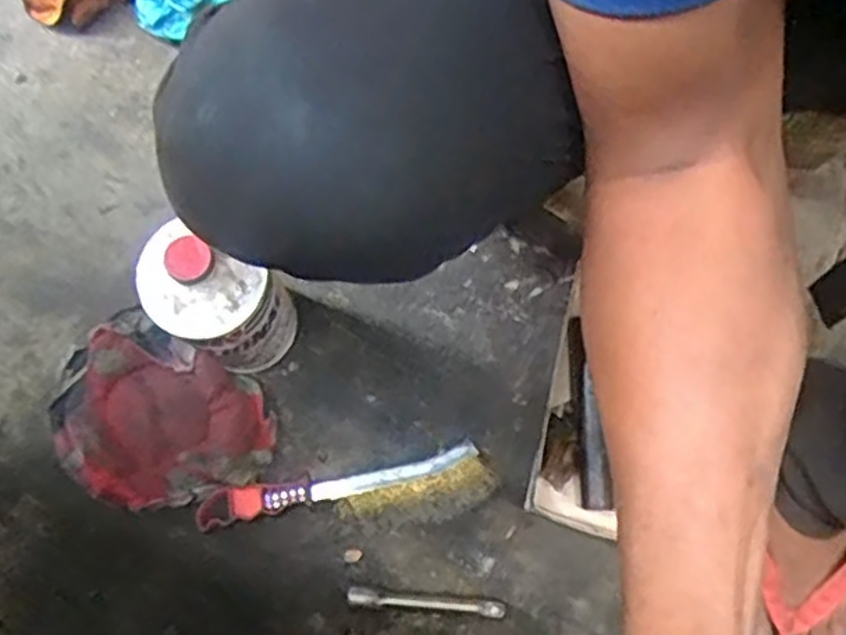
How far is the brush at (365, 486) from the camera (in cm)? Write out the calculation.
Edges: (195, 519), (486, 465)
Real size parallel to the image plane ≈ 24.5 cm
Apparent size = sqrt((486 - 195)^2 + (519 - 465)^2) = 296 px
Focal length ≈ 820 px
Depth = focal length * real size / apparent size = 820 * 24.5 / 296 = 67.9 cm
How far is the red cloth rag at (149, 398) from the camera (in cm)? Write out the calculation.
Edges: (67, 360), (254, 478)
Real size parallel to the image plane ≈ 18.6 cm
Apparent size = sqrt((254 - 67)^2 + (478 - 360)^2) = 221 px
Depth = focal length * real size / apparent size = 820 * 18.6 / 221 = 69.0 cm
